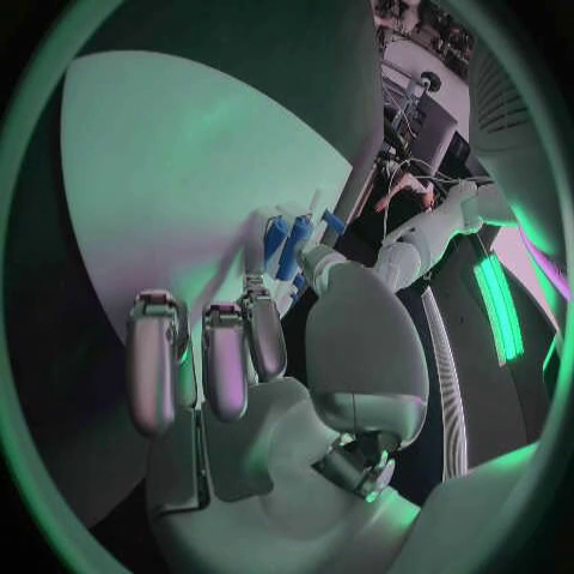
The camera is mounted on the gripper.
Input: Who's farther from the camera here, the spot at <248, 212> or the spot at <184, 262>?
Output: The spot at <248, 212>.
Input: How far from the camera would you say the spot at <410, 229> is? No need to be exact.
Output: Approx. 318 mm.
Input: Give an estimate of the distance between the spot at <248, 212> and the spot at <310, 206>. No need to be exact.
Output: Approx. 116 mm.
